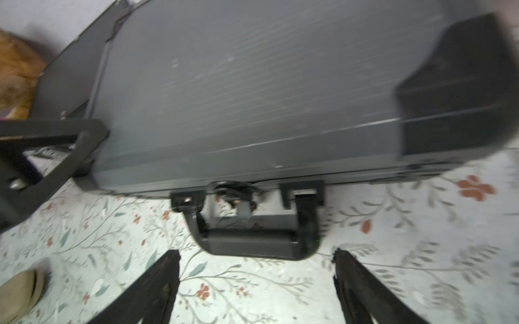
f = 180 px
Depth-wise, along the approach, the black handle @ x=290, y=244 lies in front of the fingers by 1.8 inches.
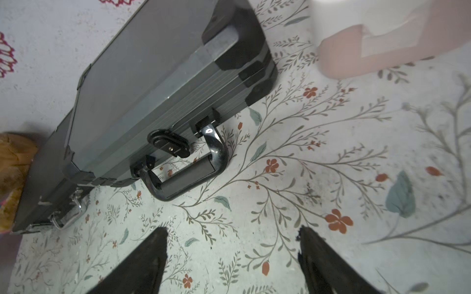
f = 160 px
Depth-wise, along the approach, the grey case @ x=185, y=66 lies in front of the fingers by 4.2 inches.
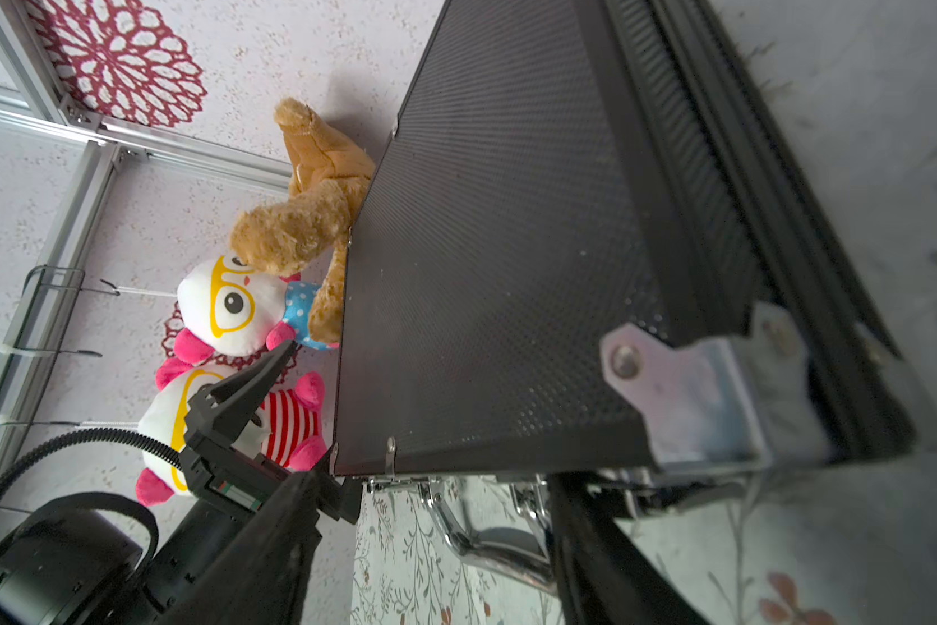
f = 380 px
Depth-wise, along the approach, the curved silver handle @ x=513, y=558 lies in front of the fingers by 1.5 inches.
